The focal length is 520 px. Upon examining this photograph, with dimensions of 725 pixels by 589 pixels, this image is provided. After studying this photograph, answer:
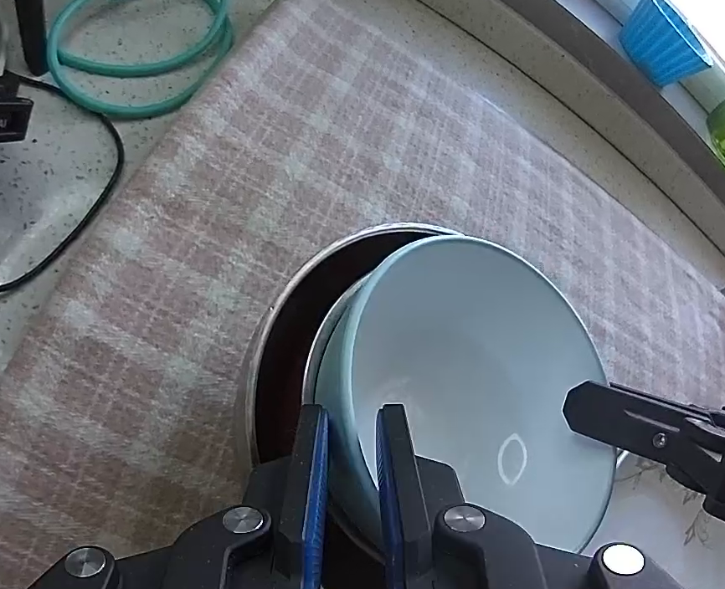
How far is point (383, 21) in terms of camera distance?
16.17 inches

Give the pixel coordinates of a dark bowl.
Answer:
[278, 342]

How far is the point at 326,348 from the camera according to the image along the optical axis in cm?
13.4

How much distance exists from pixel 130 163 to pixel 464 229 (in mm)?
195

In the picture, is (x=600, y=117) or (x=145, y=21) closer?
(x=145, y=21)

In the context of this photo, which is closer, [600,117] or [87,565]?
[87,565]

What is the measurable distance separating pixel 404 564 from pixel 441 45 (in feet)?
1.510

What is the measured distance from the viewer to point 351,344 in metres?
0.127

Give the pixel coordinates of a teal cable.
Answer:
(131, 69)

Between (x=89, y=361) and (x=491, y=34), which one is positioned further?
(x=491, y=34)

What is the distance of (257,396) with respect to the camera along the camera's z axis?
0.136 m

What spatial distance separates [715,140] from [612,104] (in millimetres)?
174

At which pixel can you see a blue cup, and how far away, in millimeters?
(664, 37), 420 millimeters

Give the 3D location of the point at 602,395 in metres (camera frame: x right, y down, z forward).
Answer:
(0.083, 0.035, 0.163)

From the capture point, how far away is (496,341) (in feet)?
0.598

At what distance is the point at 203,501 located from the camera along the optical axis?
182 mm

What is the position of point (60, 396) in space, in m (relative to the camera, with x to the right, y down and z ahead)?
(-0.114, 0.039, 0.168)

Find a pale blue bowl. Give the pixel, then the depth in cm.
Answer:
(471, 367), 18.0 cm

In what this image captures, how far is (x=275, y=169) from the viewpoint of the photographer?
0.827 ft

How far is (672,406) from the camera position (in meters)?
0.150

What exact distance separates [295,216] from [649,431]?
7.19 inches
